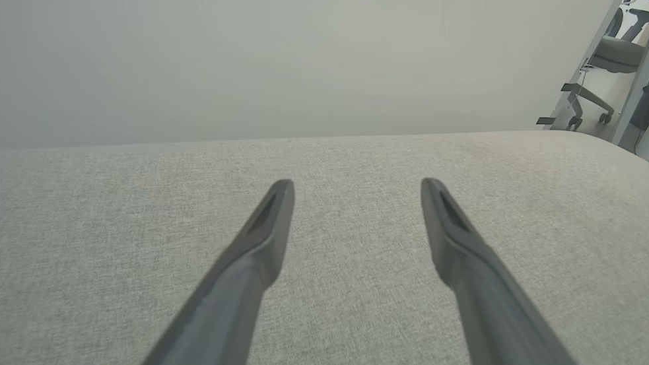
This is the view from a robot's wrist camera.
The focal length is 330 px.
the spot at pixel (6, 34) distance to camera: 15.9 inches.
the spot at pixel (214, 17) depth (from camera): 17.7 inches.
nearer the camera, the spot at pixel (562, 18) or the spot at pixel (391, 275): The spot at pixel (391, 275).
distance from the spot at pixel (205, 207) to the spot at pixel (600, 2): 33.4 inches.
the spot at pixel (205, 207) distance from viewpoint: 9.3 inches.
